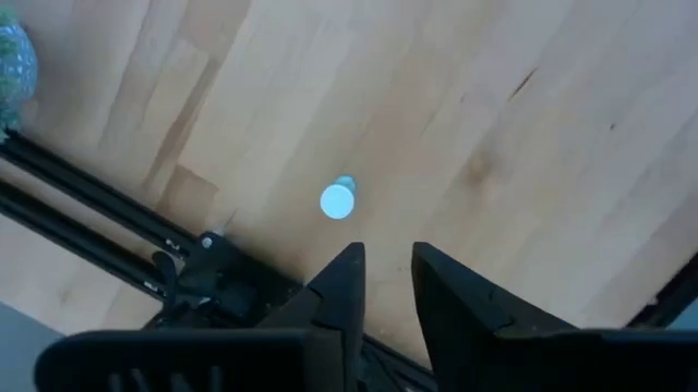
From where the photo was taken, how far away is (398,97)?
12.37 inches

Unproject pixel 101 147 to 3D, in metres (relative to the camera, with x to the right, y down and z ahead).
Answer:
(-0.244, -0.051, 0.342)

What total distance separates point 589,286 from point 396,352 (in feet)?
0.674

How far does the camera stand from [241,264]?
0.337 meters

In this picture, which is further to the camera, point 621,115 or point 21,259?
point 21,259

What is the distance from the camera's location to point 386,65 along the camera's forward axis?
12.14 inches

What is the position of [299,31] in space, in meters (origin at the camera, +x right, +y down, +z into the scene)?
(-0.045, -0.147, 0.306)

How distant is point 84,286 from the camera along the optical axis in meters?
0.379

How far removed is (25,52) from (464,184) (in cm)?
39.9

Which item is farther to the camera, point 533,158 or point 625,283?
point 625,283

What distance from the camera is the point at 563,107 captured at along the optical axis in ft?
1.009

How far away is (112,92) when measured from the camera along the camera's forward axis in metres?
0.328

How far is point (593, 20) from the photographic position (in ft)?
0.949

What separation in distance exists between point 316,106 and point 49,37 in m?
0.252

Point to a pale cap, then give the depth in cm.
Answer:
[339, 201], 28.1 cm

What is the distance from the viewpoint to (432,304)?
7.7cm

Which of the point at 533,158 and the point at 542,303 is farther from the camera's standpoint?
the point at 542,303

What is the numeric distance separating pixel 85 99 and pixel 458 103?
1.140ft
